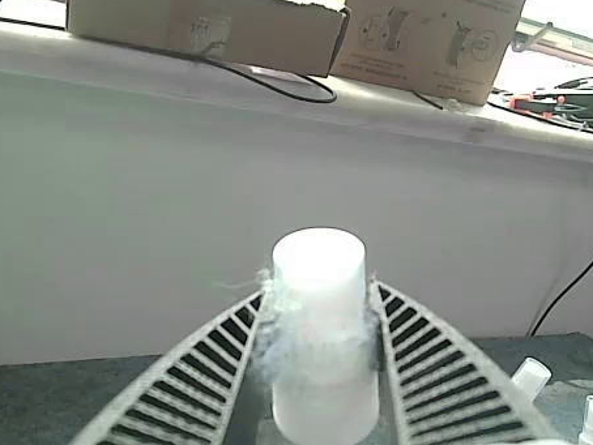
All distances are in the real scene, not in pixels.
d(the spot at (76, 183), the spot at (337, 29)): 0.252 m
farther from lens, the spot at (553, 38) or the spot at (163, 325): the spot at (553, 38)
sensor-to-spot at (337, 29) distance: 0.485 m
